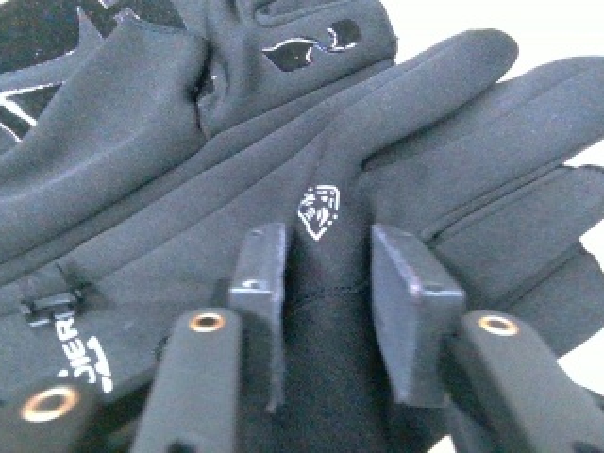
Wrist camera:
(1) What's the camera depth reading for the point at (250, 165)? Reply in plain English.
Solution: Its depth is about 0.101 m.
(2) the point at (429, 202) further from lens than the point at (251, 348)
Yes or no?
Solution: yes
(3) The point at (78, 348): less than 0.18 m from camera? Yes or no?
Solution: yes
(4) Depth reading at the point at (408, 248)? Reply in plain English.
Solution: Around 0.084 m.
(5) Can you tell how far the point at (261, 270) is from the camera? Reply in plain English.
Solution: 0.077 m from the camera.
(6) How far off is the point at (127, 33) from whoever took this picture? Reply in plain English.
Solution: 0.112 m or so.
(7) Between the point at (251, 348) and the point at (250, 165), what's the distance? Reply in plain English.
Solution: It comes to 0.047 m.
